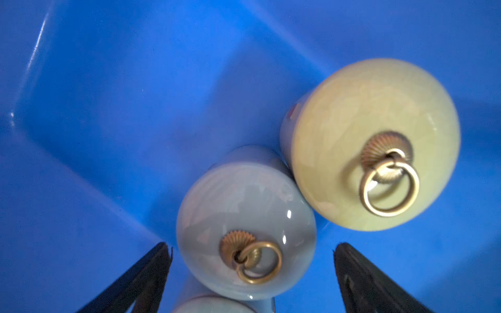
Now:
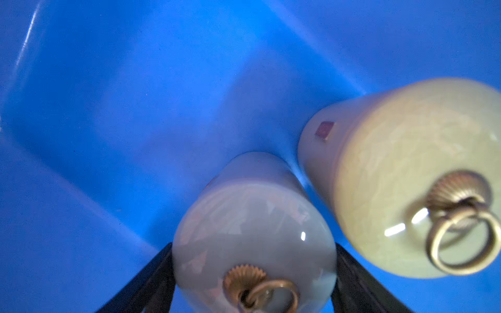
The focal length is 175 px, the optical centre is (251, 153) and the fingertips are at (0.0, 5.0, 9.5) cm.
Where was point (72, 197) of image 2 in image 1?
[78, 187]
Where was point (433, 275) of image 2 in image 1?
[379, 226]
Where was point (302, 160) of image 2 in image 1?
[281, 144]
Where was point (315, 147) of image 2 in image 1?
[286, 128]
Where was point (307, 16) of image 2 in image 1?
[282, 15]
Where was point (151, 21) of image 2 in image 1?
[147, 23]
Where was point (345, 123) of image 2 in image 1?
[303, 101]
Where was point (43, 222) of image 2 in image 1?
[53, 207]
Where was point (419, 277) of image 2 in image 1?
[368, 228]
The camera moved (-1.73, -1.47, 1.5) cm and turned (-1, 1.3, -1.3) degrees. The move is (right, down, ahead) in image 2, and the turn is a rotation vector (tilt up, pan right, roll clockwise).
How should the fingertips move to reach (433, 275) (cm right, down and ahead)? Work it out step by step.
In image 1: (379, 226)
Lens distortion: small
Without the rotation = (379, 226) rotated by (1, -1.3, 1.3) degrees = (371, 224)
Disparity in x = 371 - 433 = -62 px
Pixels from centre = 371 - 251 = 120 px
Depth = (focal length · move right - pixels from centre · move ahead) / disparity = (175 · (-1.73) - 120 · 1.5) / (-62) = (-302.75 - 180) / (-62) = -482.75 / (-62) = 7.8 cm
Right of the camera ≈ 8.1 cm
Down from the camera ≈ 5.1 cm
Offset = (right, down, depth) - fingertips = (8.1, 5.1, 7.8) - (0.0, 5.0, 9.5) = (8.1, 0.1, -1.7) cm
If I closed now, would that point be between the fingertips? no
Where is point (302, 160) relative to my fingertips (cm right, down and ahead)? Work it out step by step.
In image 1: (281, 144)
Lens distortion: small
Without the rotation = (281, 144) rotated by (1, -1.3, 1.3) degrees = (277, 142)
Disparity in x = 277 - 302 = -25 px
Pixels from centre = 277 - 251 = 26 px
Depth = (focal length · move right - pixels from centre · move ahead) / disparity = (175 · (-1.73) - 26 · 1.5) / (-25) = (-302.75 - 39) / (-25) = -341.75 / (-25) = 13.7 cm
Right of the camera = (x - centre x) · depth / focal length = (302 - 251) · 13.7 / 175 = 4.0 cm
Down from the camera = (y - centre y) · depth / focal length = (160 - 153) · 13.7 / 175 = 0.5 cm
Offset = (right, down, depth) - fingertips = (4.0, 0.5, 13.7) - (0.0, 5.0, 9.5) = (4.0, -4.5, 4.2) cm
If I closed now, would that point be between the fingertips? no
